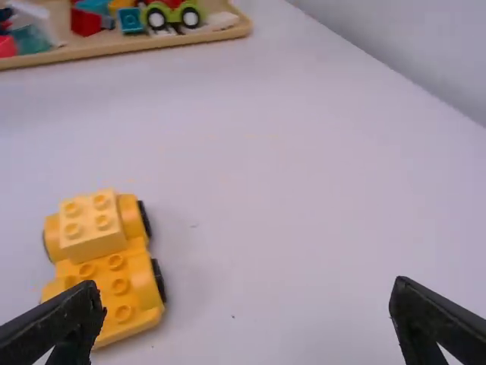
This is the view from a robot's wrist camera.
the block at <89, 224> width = 32 mm
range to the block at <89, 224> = 168 mm
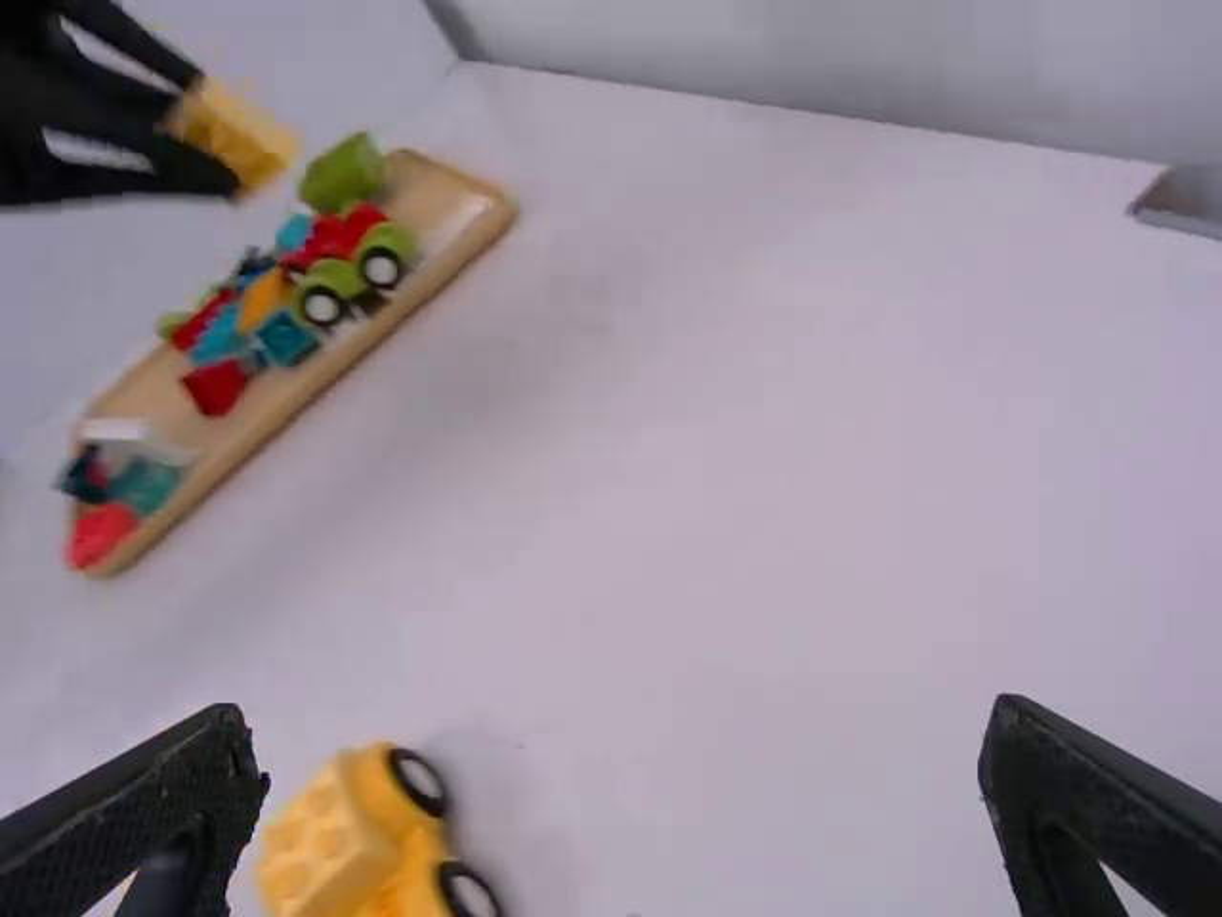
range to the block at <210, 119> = 229 mm
